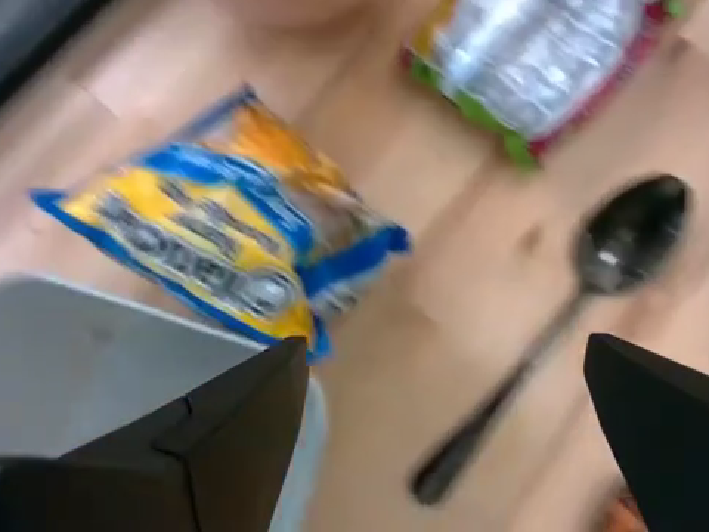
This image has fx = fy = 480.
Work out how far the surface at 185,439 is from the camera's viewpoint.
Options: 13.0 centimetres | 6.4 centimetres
6.4 centimetres
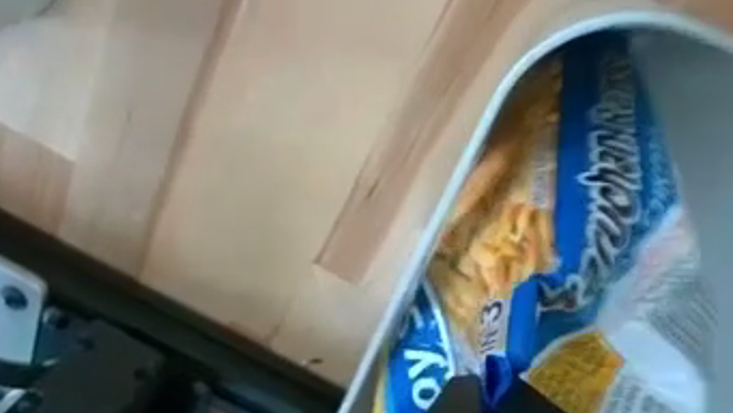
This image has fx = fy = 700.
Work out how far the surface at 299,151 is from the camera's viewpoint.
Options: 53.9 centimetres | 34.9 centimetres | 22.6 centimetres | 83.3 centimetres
22.6 centimetres
